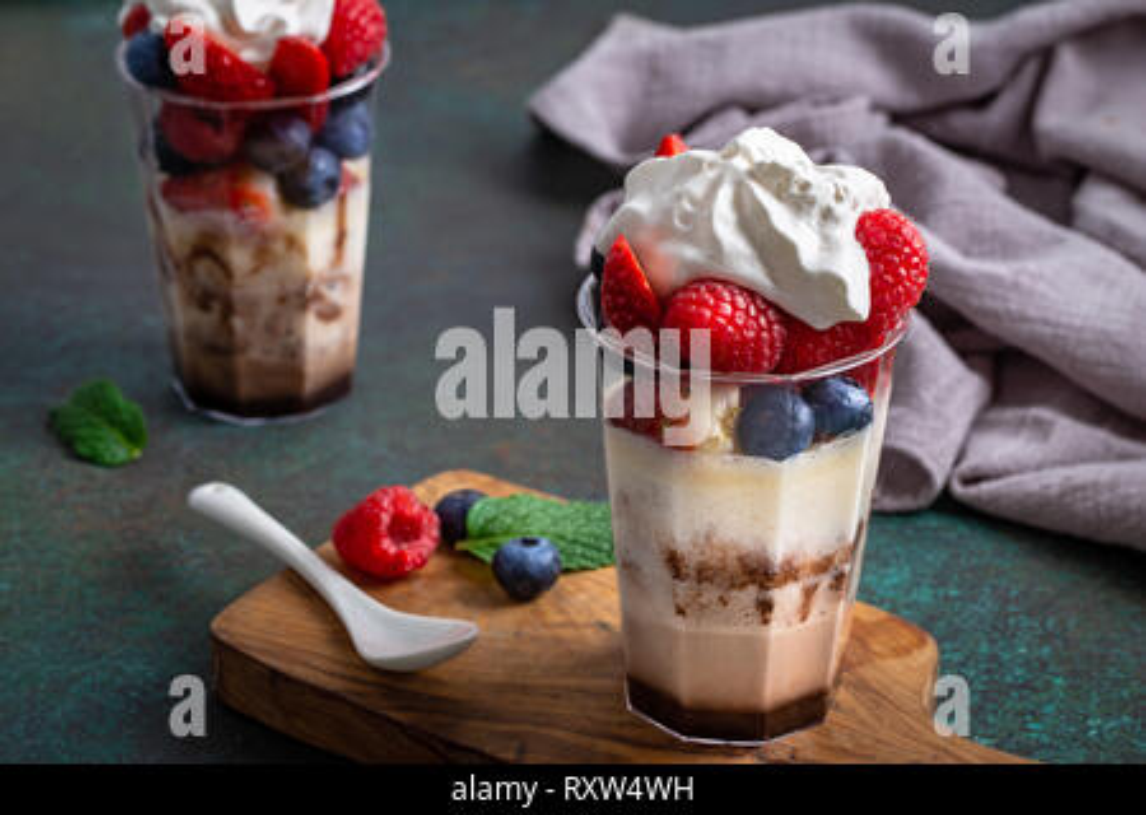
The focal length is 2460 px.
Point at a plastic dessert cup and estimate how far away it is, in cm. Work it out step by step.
Location: (732, 548)
Endpoints: (721, 375), (747, 742)
Size in the image = √((747 - 721)² + (742 - 375)²) = 368 px
Actual size ≈ 8.0 cm
Depth = focal length · actual size / size in the image = 2460 · 8.0 / 368 = 53.5 cm
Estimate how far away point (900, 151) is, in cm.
78.6
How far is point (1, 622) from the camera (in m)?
0.627
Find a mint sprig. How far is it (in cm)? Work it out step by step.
Location: (543, 520)
Endpoints: (467, 520), (612, 536)
Size in the image = √((612 - 467)² + (536 - 520)²) = 146 px
Actual size ≈ 3.7 cm
Depth = focal length · actual size / size in the image = 2460 · 3.7 / 146 = 62.3 cm
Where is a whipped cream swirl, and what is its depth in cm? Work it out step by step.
Location: (752, 225)
Endpoints: (625, 199), (862, 248)
Size in the image = √((862 - 625)² + (248 - 199)²) = 242 px
Actual size ≈ 5.0 cm
Depth = focal length · actual size / size in the image = 2460 · 5.0 / 242 = 50.8 cm
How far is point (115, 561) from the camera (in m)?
0.657
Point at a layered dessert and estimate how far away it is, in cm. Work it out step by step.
Location: (744, 421)
Endpoints: (724, 737), (765, 131)
Size in the image = √((765 - 724)² + (737 - 131)²) = 607 px
Actual size ≈ 12.8 cm
Depth = focal length · actual size / size in the image = 2460 · 12.8 / 607 = 51.9 cm
